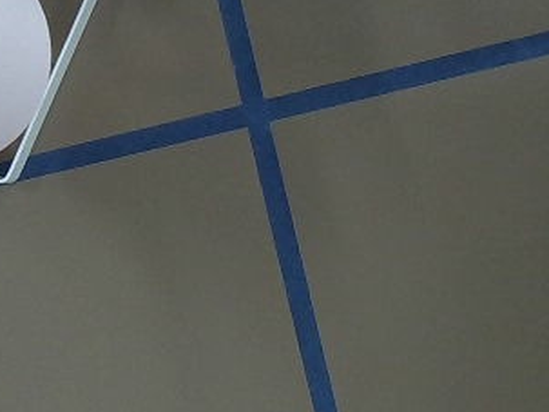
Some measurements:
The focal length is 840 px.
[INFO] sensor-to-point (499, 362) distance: 377 mm.
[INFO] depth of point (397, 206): 374 mm.
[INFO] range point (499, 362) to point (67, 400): 192 mm.
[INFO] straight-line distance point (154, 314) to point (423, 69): 160 mm.
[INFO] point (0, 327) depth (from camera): 372 mm.
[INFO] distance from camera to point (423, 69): 373 mm.
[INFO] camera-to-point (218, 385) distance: 375 mm.
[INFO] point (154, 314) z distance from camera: 373 mm.
